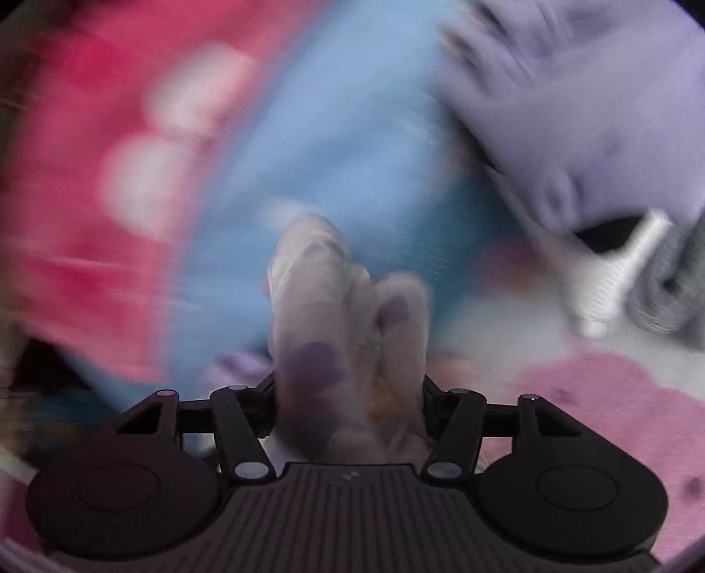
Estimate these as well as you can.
Out of the surface at [469, 474] and the surface at [455, 161], the one further from the camera is the surface at [455, 161].
The distance from the camera to the surface at [161, 262] comes out to 0.258 m.
The distance from the camera to the surface at [487, 283] comes out to 0.261 m.
The range from the camera to the surface at [372, 205] is 0.250 m.
From the viewpoint of this photo, the surface at [499, 213] is 0.252 m away.
From the viewpoint of this photo, the surface at [185, 221] is 0.241 m away.
The distance from the surface at [161, 262] to the surface at [372, 205] is 0.188 m.
